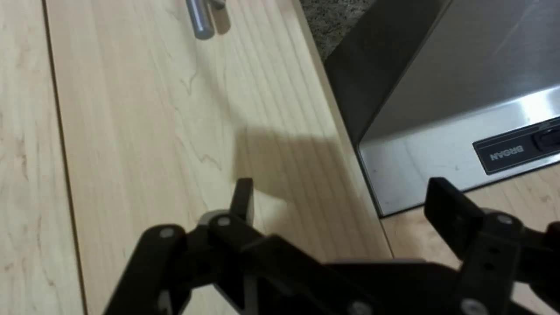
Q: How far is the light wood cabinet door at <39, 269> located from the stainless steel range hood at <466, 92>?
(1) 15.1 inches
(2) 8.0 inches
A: 1
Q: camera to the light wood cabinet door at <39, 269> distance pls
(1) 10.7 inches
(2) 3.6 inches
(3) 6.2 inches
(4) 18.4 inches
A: 1
